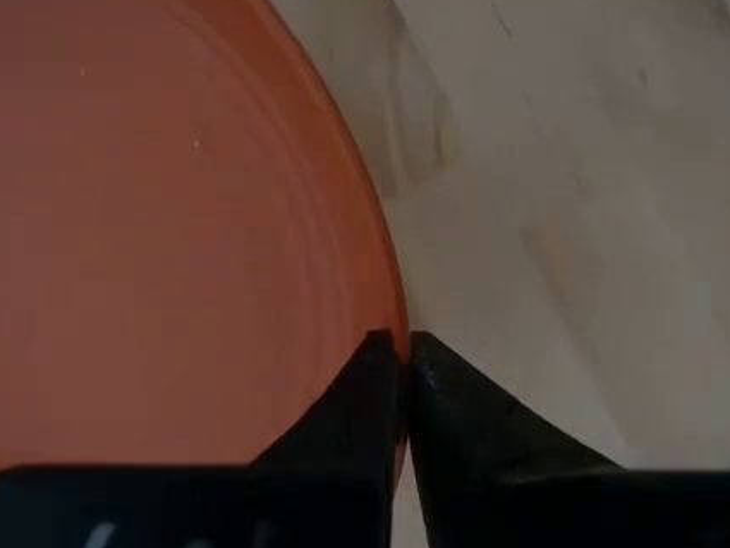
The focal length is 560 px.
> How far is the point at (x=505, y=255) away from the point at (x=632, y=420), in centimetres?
7.6 cm
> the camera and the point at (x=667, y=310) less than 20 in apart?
yep
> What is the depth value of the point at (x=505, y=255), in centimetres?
20.8 cm
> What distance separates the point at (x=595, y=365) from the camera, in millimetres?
205 mm
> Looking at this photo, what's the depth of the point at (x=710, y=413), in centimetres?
19.8 cm
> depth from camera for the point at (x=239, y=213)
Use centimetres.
11.2 cm
